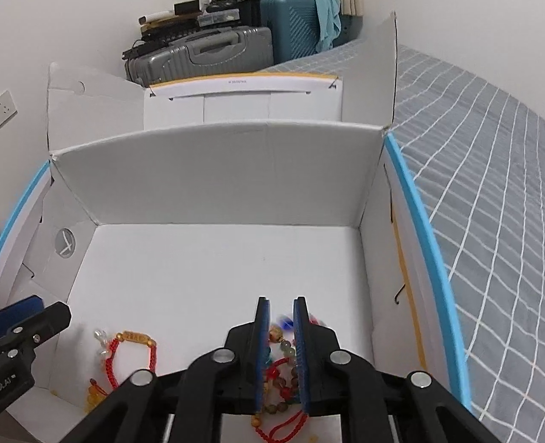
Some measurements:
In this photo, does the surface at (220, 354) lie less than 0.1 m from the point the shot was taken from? Yes.
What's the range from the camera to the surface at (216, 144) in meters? 0.204
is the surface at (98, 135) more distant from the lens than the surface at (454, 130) No.
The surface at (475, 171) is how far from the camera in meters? 0.365
